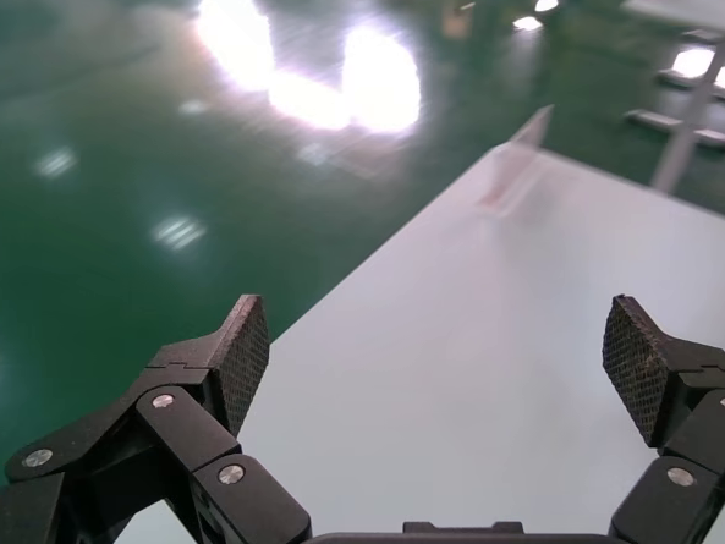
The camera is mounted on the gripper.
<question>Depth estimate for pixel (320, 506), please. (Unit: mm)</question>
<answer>around 468 millimeters</answer>
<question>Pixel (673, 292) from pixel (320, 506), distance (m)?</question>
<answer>around 0.533 meters</answer>
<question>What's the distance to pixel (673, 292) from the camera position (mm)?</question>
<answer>around 682 millimeters</answer>
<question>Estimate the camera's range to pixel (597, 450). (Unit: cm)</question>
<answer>around 51.6 centimeters</answer>
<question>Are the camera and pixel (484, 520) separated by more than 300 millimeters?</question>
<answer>yes</answer>
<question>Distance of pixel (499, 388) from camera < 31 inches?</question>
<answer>yes</answer>
